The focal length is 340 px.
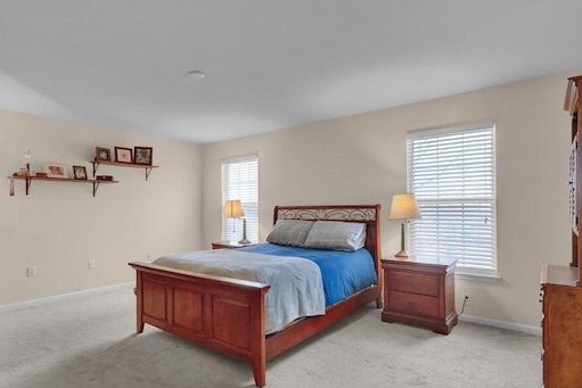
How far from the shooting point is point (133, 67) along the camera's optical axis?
295 cm

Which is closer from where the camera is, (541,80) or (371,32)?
(371,32)

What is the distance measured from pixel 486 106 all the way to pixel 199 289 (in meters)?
3.30

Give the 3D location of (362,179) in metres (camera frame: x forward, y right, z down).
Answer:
(4.40, 0.91, -0.18)

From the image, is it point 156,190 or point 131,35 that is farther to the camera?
point 156,190

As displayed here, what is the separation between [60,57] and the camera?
8.88ft

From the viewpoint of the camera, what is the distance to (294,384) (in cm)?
228

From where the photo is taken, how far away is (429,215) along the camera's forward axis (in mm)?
3892

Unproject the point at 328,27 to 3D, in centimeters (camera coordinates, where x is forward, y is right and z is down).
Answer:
(238, 25, -112)

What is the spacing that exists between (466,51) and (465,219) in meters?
1.72

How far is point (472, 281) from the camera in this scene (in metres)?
3.59

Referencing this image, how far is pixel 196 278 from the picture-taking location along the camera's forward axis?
2.64 metres

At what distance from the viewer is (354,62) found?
2919 millimetres

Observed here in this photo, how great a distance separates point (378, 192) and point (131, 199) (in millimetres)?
3694

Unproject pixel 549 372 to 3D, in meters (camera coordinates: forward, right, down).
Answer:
(2.03, 1.54, 1.07)

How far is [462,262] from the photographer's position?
3668 mm

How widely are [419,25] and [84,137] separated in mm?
4429

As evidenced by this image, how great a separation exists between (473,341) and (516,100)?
2329mm

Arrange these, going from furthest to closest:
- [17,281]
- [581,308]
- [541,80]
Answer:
[17,281], [541,80], [581,308]

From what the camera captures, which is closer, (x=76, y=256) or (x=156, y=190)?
(x=76, y=256)

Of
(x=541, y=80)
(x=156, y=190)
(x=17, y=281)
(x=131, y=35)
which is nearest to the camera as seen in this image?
(x=131, y=35)

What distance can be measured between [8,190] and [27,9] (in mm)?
2822

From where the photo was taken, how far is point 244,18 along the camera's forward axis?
2.24 m
